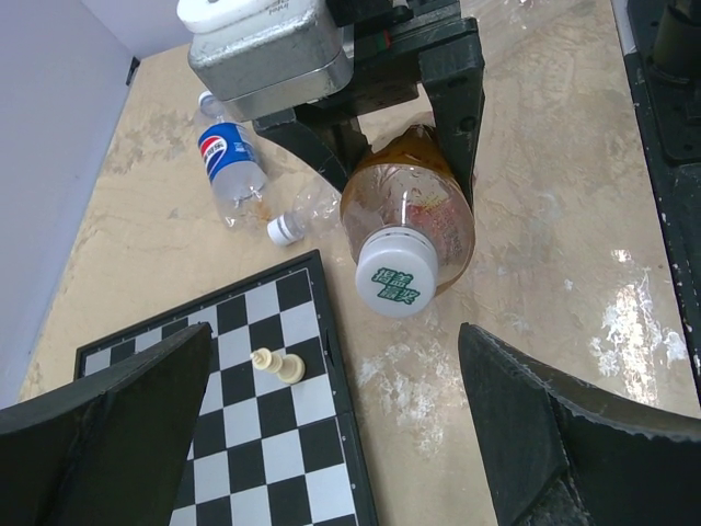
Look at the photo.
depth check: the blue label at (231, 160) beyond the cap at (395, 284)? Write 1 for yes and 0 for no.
1
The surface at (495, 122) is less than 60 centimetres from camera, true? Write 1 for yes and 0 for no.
1
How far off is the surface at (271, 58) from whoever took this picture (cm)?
~11.2 centimetres
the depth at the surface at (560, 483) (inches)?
~3.0 inches
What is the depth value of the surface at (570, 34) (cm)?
~43.7 centimetres
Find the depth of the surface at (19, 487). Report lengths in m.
~0.063 metres
